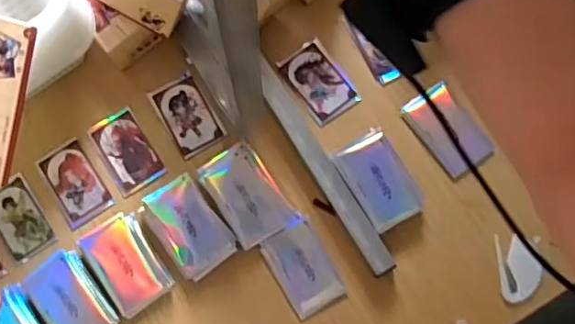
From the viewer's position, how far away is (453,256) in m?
0.657

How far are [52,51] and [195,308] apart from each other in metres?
0.315

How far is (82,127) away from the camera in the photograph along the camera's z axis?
2.187 feet

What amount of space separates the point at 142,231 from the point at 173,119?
0.449 feet

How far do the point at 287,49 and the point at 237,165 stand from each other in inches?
6.31

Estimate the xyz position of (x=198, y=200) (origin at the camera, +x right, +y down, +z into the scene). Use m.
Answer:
(-0.100, 0.043, 0.634)

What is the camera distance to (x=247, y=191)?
64.6cm

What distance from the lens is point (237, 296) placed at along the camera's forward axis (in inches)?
25.10

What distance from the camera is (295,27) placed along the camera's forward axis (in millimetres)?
694

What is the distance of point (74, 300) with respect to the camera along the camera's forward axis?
61.4 cm

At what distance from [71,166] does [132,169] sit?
0.074m

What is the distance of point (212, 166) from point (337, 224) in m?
0.157

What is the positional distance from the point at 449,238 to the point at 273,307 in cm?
21.2

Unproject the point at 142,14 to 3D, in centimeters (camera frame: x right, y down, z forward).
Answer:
(-15.6, -15.9, 60.1)

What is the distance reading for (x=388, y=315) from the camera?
64.3cm

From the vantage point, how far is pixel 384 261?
617 millimetres

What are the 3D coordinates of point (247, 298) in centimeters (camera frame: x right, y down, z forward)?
(-4.6, 15.3, 63.7)

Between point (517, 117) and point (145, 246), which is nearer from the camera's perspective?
point (517, 117)

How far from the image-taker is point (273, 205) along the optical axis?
25.56 inches

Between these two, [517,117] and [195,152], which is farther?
[195,152]
